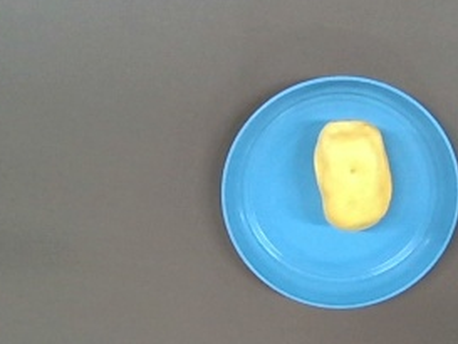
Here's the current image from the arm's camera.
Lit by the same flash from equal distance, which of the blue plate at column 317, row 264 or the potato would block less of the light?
The potato.
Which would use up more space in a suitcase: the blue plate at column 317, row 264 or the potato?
The blue plate.
